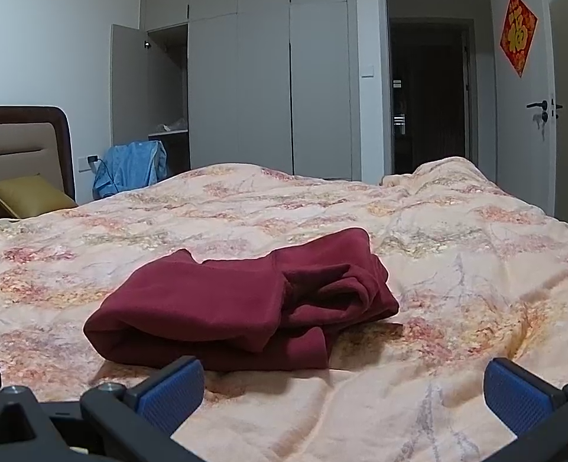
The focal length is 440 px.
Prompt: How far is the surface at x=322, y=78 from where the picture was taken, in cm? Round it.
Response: 299 centimetres or so.

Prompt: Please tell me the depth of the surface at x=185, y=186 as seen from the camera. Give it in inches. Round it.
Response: Estimated at 70 inches.

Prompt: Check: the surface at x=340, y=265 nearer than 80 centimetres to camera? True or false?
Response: true

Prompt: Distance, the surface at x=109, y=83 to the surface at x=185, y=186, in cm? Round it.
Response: I get 178 centimetres.

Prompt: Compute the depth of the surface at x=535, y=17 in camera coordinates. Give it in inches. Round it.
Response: That's 77 inches.

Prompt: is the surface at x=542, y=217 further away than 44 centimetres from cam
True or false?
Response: true

